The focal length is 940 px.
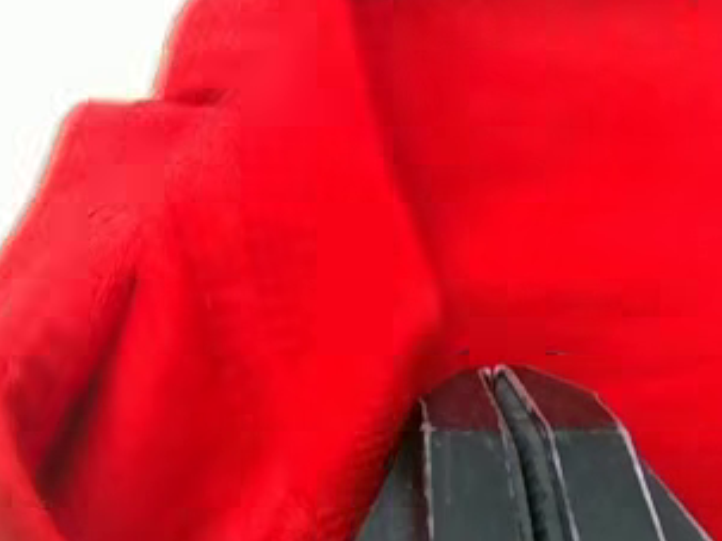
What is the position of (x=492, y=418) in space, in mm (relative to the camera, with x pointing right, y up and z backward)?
(10, -12, -73)

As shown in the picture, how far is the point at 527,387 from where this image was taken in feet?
0.254

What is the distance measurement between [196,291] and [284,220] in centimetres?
1.1

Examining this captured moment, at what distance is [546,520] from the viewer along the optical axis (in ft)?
0.215

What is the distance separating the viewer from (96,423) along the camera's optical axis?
0.281 feet

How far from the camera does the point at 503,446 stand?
70mm

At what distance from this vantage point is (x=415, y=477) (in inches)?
2.73

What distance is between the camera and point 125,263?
0.093 metres

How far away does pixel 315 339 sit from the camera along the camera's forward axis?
0.085 m

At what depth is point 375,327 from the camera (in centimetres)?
8.5

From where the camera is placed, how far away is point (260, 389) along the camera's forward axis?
0.275 ft

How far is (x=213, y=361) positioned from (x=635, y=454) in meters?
0.038

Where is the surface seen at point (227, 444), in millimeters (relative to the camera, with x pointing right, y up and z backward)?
(-12, -15, -83)

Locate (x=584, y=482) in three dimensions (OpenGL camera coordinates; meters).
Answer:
(0.016, -0.016, -0.068)
